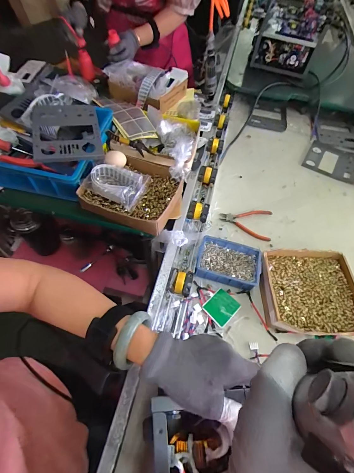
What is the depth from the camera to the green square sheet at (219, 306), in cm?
57.2
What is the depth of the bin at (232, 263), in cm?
61.2
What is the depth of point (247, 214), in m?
0.710
